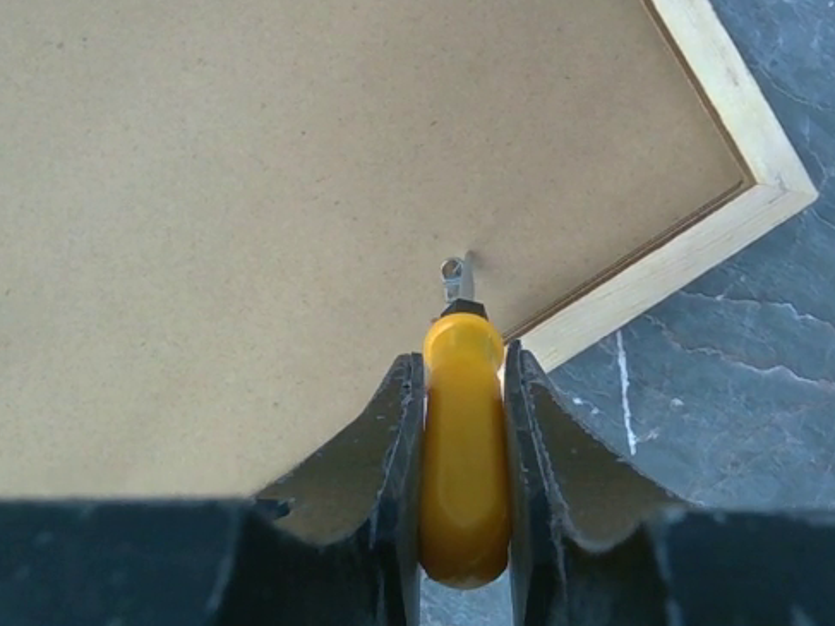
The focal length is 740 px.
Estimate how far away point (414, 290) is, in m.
0.245
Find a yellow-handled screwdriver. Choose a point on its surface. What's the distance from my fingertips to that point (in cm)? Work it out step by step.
Where the fingertips would meet: at (468, 367), depth ≈ 15.0 cm
Yellow-handled screwdriver: at (462, 451), depth ≈ 9.3 cm
Forward = object depth − fingertip depth = 9.3 − 15.0 = -5.7 cm
Right of the fingertips ≈ 0.0 cm
Down from the fingertips ≈ 0.4 cm
Total distance = √(forward² + right² + down²) = √((-5.7)² + 0.0² + 0.4²) = 5.7 cm
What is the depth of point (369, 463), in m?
0.088
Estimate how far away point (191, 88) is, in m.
0.233
